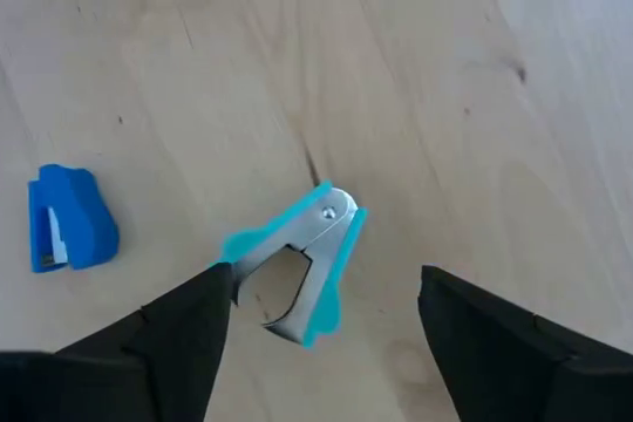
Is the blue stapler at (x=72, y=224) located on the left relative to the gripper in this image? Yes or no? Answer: Yes.
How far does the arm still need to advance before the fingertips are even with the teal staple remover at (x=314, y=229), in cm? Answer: 2.4 centimetres.
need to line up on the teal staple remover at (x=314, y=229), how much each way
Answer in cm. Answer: Left 0.1 centimetres, then up 0.6 centimetres.
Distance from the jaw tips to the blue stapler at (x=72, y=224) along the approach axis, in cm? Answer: 3.0 centimetres.
